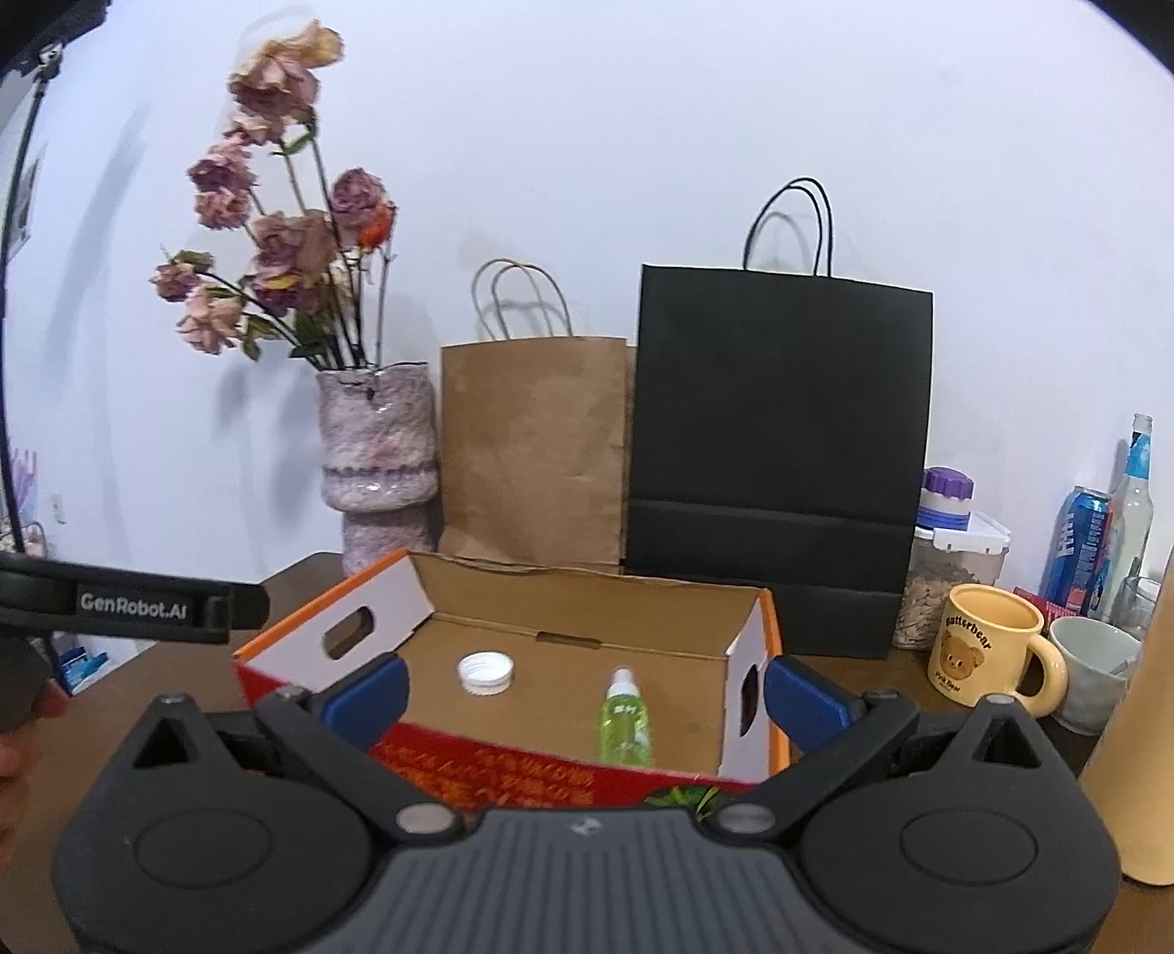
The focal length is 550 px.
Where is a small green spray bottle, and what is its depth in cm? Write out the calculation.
Position in the image: (624, 718)
Endpoints: (599, 718), (649, 718)
Size in pixels = 649 - 599 = 50 px
Physical size ~ 3.3 cm
Distance from the camera = focal length * physical size / size in pixels = 550 * 3.3 / 50 = 36.3 cm
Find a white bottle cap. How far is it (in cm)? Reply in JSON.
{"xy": [486, 672], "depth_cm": 40.4}
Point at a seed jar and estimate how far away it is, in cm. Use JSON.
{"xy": [951, 566], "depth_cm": 41.7}
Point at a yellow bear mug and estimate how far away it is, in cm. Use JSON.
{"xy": [987, 646], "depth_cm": 34.3}
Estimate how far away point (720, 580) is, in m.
0.470
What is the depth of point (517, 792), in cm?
25.5
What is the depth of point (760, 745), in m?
0.268
